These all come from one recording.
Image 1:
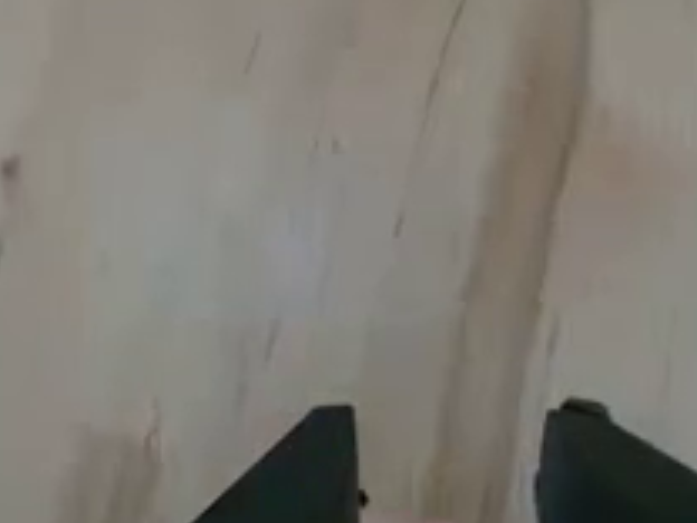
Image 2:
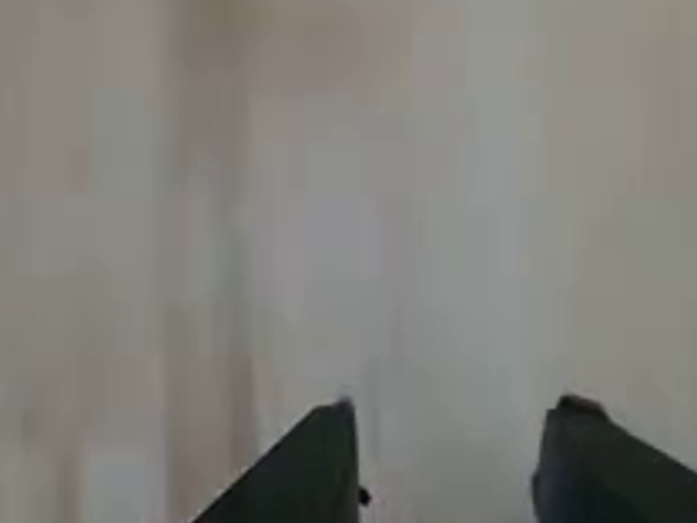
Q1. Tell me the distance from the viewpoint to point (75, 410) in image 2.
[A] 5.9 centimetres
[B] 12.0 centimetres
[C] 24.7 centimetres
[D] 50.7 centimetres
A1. B

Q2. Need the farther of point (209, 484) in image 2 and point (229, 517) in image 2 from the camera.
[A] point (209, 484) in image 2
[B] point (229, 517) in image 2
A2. A

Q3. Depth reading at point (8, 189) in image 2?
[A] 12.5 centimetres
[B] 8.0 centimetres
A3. A

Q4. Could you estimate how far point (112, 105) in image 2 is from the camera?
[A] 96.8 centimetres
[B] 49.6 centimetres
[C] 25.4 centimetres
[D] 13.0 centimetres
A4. D

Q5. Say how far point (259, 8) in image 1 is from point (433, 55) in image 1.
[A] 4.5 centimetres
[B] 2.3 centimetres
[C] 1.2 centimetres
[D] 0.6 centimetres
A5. B

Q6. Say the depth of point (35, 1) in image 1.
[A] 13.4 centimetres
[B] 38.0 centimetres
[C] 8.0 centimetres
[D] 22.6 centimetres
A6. A

